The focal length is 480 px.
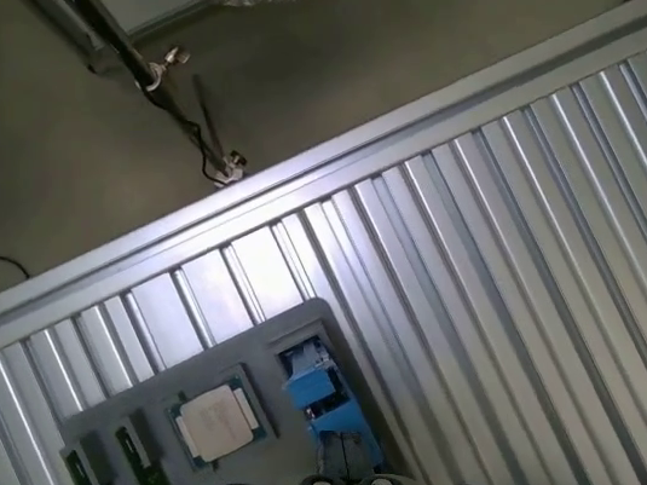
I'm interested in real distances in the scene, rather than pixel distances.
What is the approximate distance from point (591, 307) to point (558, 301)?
0.025 meters

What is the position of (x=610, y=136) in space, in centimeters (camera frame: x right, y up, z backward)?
(20.9, 7.8, -35.7)

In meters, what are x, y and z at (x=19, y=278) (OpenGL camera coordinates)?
(-0.778, -0.093, -1.175)

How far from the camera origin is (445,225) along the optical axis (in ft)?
1.134

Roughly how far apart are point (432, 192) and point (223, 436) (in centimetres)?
22.1

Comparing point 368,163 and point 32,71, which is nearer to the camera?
point 368,163

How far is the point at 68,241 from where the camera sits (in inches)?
46.65

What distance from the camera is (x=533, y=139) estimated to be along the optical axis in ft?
1.166

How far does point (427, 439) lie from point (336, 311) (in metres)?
0.109

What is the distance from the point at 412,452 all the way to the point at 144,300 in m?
0.218

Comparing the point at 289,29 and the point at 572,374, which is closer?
the point at 572,374

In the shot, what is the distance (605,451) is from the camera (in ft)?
1.093

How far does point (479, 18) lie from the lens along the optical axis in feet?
4.122

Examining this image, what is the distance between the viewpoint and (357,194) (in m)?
0.347

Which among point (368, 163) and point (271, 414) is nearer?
point (271, 414)

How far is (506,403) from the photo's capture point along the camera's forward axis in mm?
334

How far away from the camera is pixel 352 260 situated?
341 millimetres
